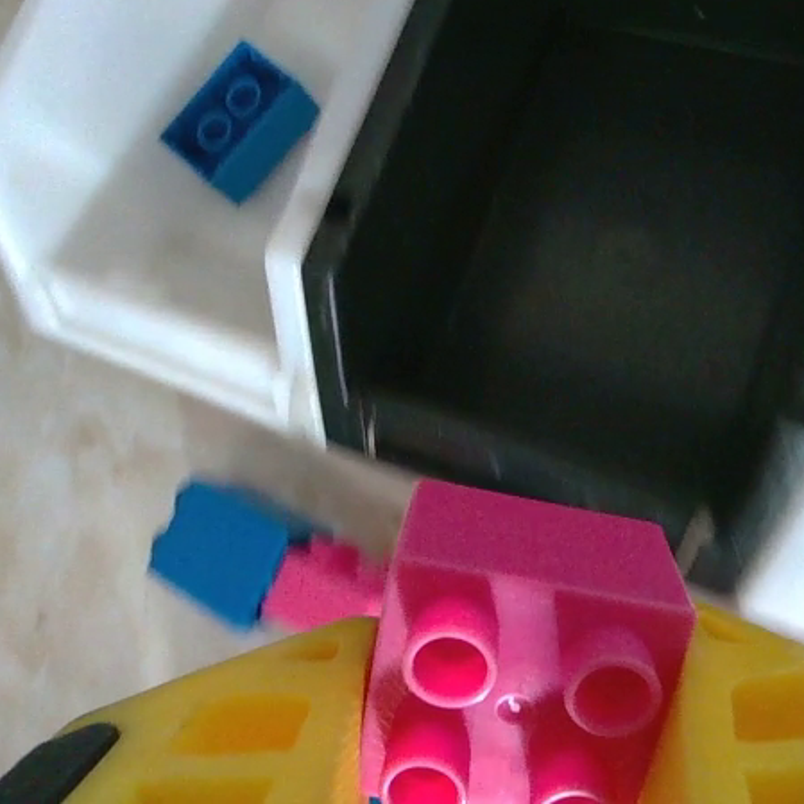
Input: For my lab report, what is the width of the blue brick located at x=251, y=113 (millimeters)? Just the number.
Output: 46
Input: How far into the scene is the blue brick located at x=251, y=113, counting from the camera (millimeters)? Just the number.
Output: 247
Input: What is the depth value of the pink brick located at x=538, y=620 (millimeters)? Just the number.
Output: 71
